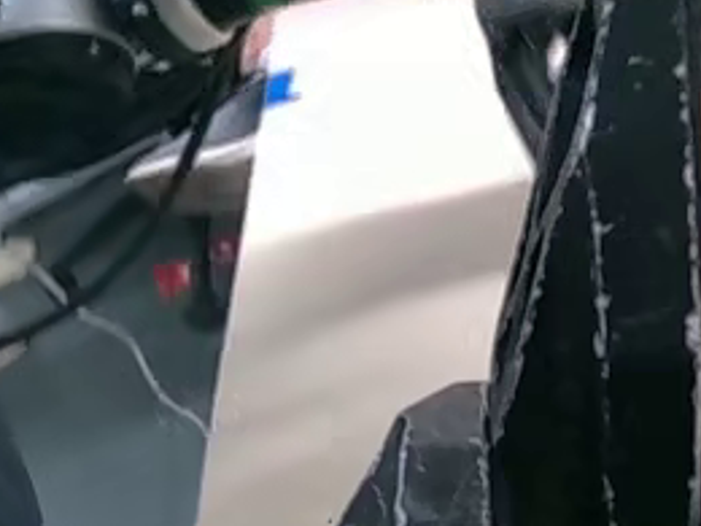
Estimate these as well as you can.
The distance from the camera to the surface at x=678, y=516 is three inches.
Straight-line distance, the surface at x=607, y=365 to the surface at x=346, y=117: nineteen inches.
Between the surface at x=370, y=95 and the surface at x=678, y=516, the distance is twenty inches.
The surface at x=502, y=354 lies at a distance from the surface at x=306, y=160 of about eighteen inches.
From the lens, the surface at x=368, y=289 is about sixteen inches away.
